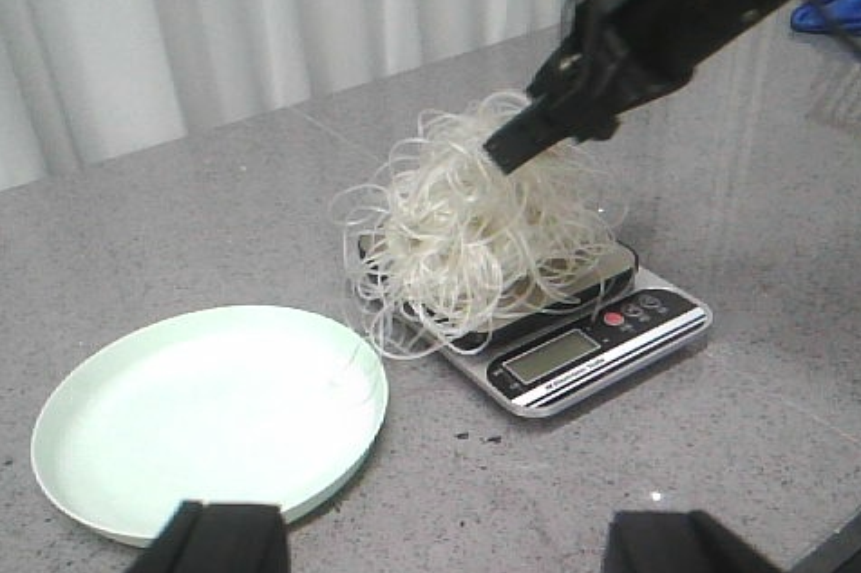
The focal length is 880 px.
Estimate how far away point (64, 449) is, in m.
0.460
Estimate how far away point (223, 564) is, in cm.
9.8
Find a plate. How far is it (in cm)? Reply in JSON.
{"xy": [234, 403], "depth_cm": 49.5}
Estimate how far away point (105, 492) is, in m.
0.435
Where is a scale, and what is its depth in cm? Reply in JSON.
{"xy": [547, 358], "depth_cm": 48.9}
